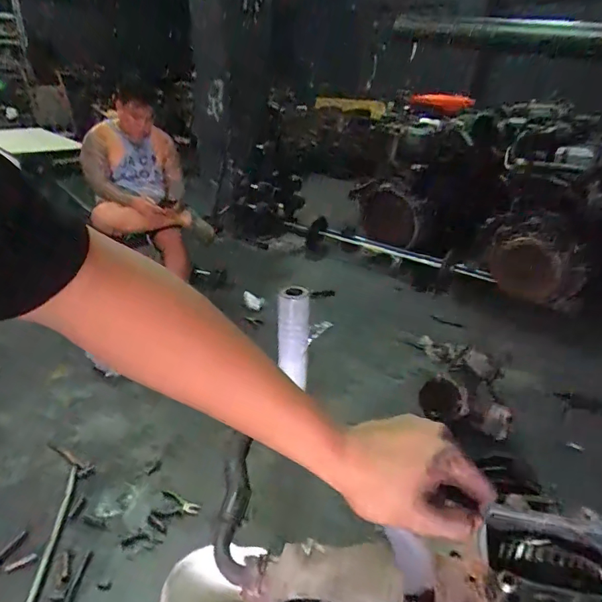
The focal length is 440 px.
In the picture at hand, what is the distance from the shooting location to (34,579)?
51.99 inches

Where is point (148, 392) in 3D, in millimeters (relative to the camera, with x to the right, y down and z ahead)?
(-715, 426, 2062)

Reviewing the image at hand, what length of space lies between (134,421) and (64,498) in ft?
1.29

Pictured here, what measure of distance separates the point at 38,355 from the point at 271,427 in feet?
7.19

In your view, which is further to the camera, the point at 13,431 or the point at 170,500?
the point at 13,431

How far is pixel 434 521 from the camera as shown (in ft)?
1.02

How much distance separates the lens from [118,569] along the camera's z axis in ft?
4.43

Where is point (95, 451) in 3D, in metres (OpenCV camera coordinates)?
(-0.828, 0.608, 1.779)

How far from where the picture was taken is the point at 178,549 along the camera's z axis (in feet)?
4.56

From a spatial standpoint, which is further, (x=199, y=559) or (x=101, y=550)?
(x=101, y=550)

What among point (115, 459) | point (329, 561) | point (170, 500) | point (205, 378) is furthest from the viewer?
point (115, 459)

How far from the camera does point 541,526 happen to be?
1.519 ft

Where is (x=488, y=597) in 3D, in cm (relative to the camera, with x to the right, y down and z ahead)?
(17.5, 27.6, 41.1)

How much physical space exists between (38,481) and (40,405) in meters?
0.38

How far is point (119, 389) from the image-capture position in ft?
6.85

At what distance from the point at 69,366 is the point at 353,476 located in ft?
7.10

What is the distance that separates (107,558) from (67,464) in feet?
1.61

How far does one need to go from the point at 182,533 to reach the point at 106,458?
0.50 m

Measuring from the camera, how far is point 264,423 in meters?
0.35

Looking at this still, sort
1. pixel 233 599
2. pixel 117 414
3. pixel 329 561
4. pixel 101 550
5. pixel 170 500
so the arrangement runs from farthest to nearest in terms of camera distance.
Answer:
pixel 117 414
pixel 170 500
pixel 101 550
pixel 233 599
pixel 329 561

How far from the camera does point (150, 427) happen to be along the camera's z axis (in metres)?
1.90

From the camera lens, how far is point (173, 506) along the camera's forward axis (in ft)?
5.12

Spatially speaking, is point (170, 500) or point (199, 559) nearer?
point (199, 559)
